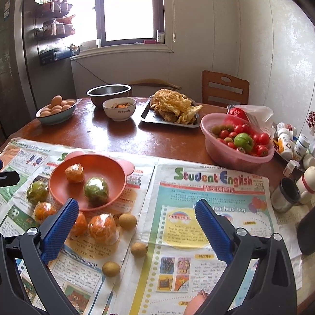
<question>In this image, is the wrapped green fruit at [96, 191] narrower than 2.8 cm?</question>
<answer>no</answer>
